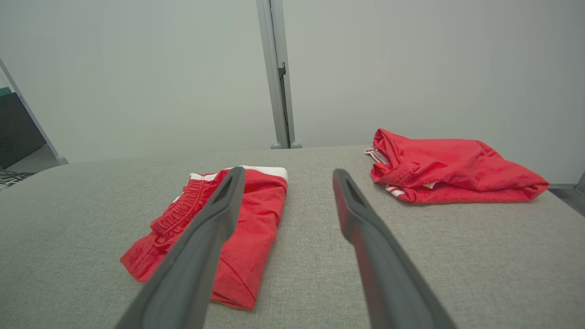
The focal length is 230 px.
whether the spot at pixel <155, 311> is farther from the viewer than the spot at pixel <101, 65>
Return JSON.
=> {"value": false}
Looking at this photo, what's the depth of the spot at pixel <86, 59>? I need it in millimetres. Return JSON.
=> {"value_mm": 714}
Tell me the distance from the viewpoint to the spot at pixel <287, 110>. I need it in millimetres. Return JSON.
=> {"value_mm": 724}
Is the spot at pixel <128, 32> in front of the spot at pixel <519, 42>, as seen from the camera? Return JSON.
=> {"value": false}
